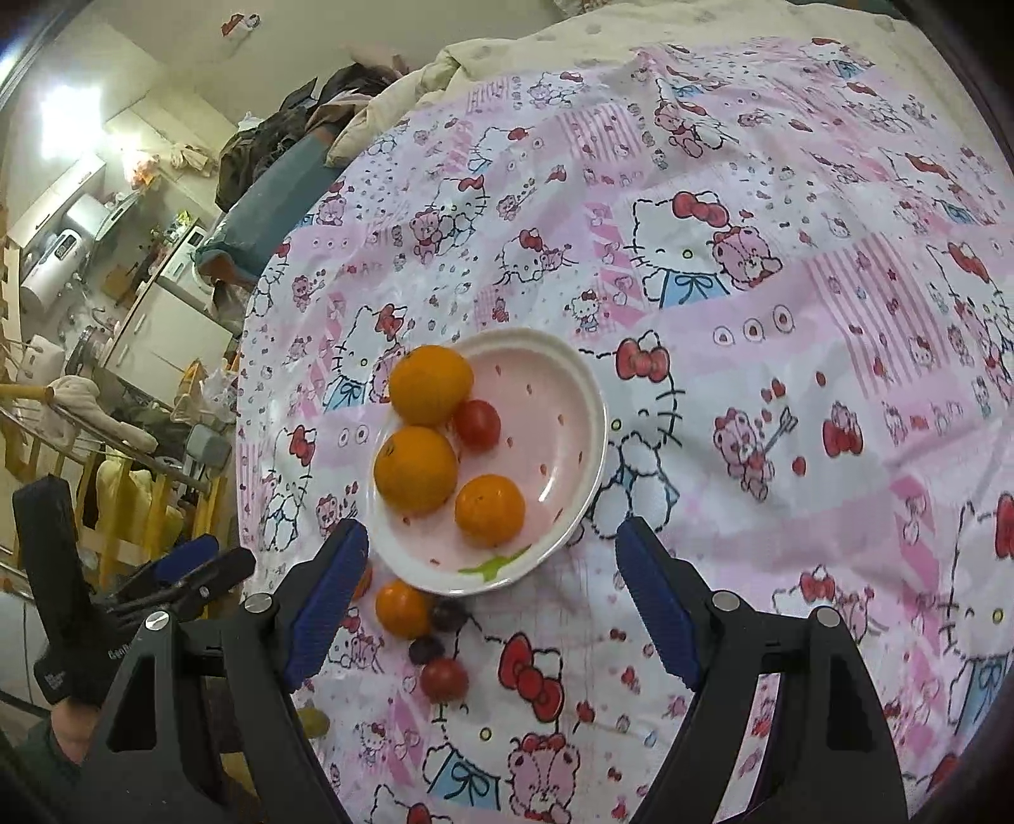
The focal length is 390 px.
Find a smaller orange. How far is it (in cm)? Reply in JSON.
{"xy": [403, 608], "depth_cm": 22.8}
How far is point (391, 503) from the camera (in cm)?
27.2
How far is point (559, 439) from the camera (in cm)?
25.9
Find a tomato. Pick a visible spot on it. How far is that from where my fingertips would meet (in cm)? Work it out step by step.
Where the fingertips would meet: pixel (494, 529), depth ~ 12.9 cm
Tomato: pixel (476, 421), depth ~ 27.4 cm
Ahead = object depth - fingertip depth = 27.4 - 12.9 = 14.5 cm
Right of the fingertips ~ -1.1 cm
Down from the fingertips ~ -3.7 cm
Distance = sqrt(ahead**2 + right**2 + down**2) = sqrt(14.5**2 + (-1.1)**2 + (-3.7)**2) = 15.0 cm
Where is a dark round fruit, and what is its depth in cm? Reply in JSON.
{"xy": [428, 648], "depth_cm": 22.9}
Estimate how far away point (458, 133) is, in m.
0.48
